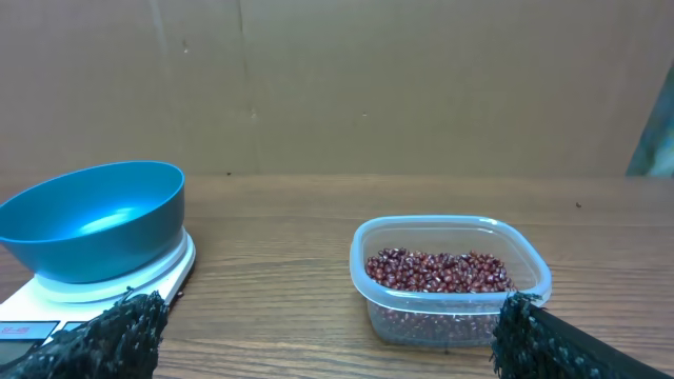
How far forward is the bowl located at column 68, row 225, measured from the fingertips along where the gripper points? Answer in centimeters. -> 25.8 cm
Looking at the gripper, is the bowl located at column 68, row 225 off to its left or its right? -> Left
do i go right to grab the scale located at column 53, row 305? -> No
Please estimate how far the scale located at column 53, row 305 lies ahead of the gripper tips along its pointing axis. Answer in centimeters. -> 16.8 cm
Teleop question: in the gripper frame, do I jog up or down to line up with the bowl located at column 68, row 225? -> Down
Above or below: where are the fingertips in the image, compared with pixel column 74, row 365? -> Above
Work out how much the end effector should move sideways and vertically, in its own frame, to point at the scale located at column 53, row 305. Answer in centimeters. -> Left 26.4 cm and down 16.1 cm
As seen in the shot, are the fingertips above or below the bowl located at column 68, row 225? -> Below
